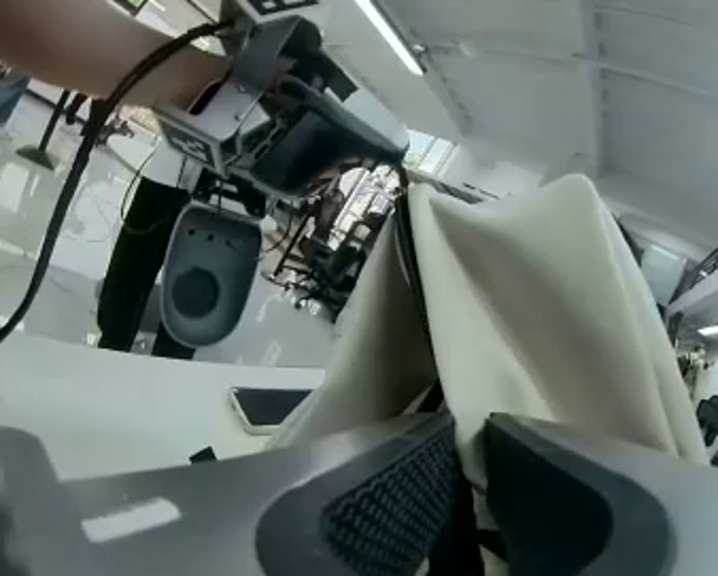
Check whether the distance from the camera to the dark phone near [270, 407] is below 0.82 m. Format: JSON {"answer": true}
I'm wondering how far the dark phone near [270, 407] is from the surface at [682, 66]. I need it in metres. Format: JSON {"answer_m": 2.51}
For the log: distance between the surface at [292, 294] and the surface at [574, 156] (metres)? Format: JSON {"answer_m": 3.29}
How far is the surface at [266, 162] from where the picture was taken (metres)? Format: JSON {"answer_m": 0.25}
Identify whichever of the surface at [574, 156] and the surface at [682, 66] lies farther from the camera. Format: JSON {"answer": "surface at [574, 156]"}
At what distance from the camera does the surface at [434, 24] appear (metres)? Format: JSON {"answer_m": 2.32}
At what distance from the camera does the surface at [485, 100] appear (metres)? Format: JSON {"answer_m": 2.96}
